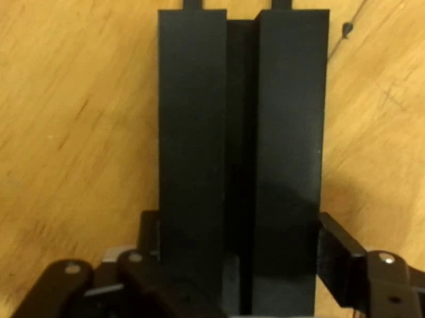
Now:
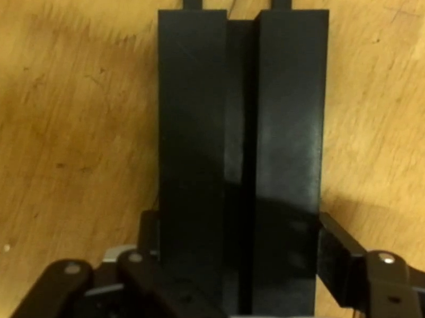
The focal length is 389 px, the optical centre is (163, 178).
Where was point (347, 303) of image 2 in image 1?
on the gripper
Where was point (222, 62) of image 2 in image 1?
moved
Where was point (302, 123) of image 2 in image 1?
moved
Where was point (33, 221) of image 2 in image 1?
out of view
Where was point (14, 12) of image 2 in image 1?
[8, 226]
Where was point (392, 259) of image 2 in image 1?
on the gripper
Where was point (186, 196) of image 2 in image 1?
moved
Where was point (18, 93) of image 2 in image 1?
[0, 294]
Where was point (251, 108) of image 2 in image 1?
moved
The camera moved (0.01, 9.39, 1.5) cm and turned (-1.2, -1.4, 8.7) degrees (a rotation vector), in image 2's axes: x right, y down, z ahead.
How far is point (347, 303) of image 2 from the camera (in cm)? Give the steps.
Match in image 1: it moves with the camera, so can't triangulate
Estimated depth ≈ 13.4 cm
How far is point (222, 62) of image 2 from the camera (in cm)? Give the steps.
Match in image 1: it moved, so can't triangulate
Estimated depth ≈ 14.5 cm
